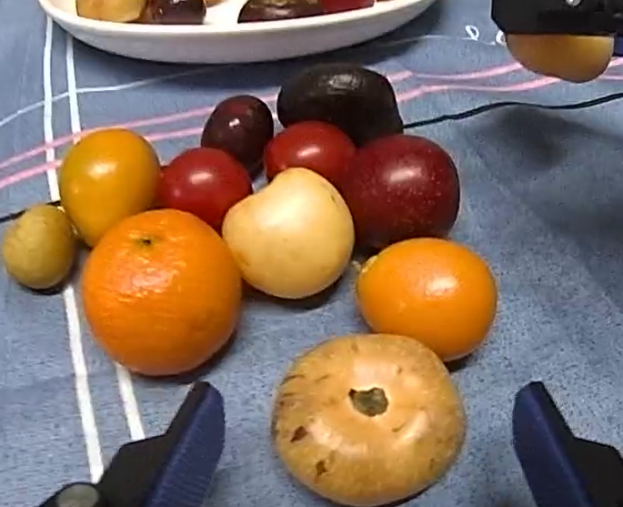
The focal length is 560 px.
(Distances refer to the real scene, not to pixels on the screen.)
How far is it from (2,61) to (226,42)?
0.493 ft

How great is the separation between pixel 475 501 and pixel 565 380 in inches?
1.87

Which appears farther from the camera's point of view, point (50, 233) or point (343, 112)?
point (343, 112)

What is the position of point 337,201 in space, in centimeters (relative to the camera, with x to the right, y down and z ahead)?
(0.8, -1.5, 16.5)

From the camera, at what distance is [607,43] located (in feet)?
0.540

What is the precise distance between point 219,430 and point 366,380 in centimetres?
3.6

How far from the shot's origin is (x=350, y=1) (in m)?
0.260

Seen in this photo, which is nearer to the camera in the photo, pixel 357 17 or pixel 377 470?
pixel 377 470

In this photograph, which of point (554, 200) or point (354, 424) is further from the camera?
point (554, 200)

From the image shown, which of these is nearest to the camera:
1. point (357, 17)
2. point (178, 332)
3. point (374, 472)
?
point (374, 472)

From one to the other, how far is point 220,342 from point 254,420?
23mm

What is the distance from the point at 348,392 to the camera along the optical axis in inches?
4.93

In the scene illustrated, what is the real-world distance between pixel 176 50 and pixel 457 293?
0.553ft

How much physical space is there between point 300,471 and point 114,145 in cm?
12.1

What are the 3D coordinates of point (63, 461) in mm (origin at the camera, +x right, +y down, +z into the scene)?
(-70, 57, 137)

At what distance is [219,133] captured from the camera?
197mm

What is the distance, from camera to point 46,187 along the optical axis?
208 millimetres

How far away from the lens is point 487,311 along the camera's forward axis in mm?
143

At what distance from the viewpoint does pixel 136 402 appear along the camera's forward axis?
152 mm

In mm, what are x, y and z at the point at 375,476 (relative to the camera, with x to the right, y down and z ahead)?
(13, 49, 114)

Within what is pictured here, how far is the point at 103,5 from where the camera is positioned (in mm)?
258

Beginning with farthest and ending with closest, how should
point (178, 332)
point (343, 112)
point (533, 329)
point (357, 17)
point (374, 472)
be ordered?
point (357, 17) > point (343, 112) > point (533, 329) > point (178, 332) > point (374, 472)

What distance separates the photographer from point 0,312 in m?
0.168
